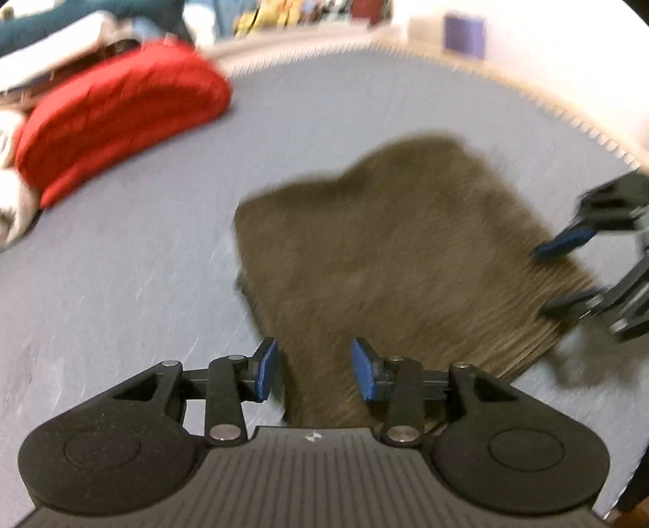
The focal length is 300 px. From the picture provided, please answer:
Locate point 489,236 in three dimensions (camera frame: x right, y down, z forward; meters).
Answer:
(0.145, -0.030, 0.222)

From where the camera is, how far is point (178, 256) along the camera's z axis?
33.9 cm

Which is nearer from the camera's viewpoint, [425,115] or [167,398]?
[167,398]

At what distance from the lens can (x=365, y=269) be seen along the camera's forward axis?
209mm

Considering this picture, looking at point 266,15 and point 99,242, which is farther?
point 266,15

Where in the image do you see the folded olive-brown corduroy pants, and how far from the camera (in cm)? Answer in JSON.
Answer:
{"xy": [389, 252], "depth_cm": 21.9}

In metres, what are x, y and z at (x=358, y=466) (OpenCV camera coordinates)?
(0.008, 0.037, 0.049)

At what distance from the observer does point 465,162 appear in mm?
265

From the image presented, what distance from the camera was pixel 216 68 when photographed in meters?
0.589

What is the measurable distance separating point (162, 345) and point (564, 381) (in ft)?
1.209

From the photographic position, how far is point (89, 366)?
24.8 centimetres

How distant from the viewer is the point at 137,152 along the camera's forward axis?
0.623m

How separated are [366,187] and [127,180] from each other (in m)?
0.528

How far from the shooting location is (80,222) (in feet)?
1.491

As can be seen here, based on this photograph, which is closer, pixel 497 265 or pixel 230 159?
pixel 497 265

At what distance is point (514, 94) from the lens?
648 millimetres

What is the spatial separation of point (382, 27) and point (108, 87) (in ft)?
4.305

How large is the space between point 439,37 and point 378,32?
310mm
